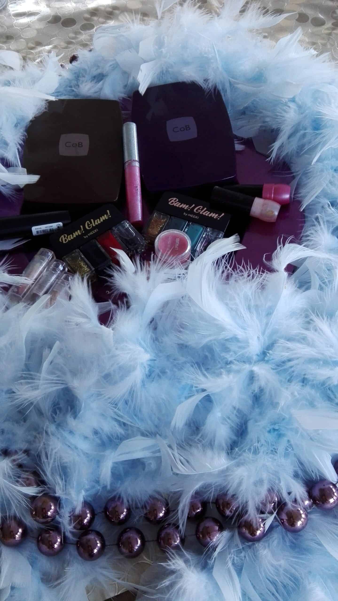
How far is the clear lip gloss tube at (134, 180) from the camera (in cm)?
44.0
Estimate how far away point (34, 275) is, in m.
0.377
